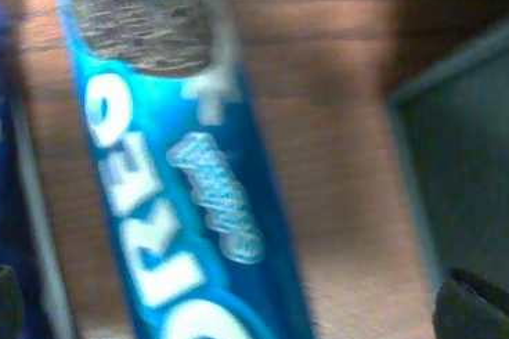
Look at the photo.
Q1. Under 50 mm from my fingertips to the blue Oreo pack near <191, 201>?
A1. Yes

